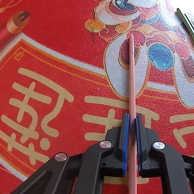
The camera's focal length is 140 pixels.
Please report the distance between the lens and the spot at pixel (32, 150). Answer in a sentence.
From where the picture was taken, the spot at pixel (32, 150) is about 12.1 cm away.
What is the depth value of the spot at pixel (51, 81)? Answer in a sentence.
Along the camera's viewing axis, the spot at pixel (51, 81) is 14.2 cm out.
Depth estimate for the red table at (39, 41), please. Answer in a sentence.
The distance between the lens and the red table at (39, 41) is 15.7 cm.
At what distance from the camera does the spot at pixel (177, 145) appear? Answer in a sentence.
Judging by eye, the spot at pixel (177, 145) is 12.2 cm from the camera.
